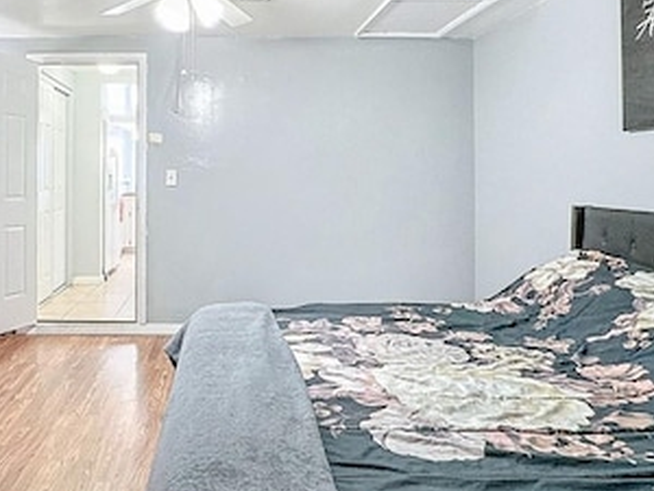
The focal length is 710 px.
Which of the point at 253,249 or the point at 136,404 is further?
the point at 253,249

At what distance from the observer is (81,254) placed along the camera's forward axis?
7.46 meters

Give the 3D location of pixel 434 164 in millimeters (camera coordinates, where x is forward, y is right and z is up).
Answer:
(5294, 753, 603)

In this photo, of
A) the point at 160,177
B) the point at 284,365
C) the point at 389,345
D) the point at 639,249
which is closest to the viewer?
the point at 284,365

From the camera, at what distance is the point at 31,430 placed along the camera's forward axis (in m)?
3.18

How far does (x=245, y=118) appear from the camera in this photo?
506 centimetres

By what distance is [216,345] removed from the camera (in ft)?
7.59

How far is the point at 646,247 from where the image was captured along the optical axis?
315 cm

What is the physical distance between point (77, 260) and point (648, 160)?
582 centimetres

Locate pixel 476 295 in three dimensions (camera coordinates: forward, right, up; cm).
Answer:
(536, 103, -34)

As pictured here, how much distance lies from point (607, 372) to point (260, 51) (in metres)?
3.50

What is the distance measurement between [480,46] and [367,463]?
4.16 meters

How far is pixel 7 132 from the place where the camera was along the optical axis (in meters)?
4.65

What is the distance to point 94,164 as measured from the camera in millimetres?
7366

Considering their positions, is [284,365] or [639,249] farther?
[639,249]

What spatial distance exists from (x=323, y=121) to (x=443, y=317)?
2.46 m

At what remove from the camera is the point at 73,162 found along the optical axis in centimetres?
722

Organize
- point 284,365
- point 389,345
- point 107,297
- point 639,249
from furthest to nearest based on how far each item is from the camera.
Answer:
point 107,297
point 639,249
point 389,345
point 284,365

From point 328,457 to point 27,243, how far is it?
160 inches

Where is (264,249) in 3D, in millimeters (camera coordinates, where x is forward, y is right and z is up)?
(5163, -473, -22)

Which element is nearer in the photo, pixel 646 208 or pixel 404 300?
pixel 646 208

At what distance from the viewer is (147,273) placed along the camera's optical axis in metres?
5.04

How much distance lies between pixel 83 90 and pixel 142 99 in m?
2.90
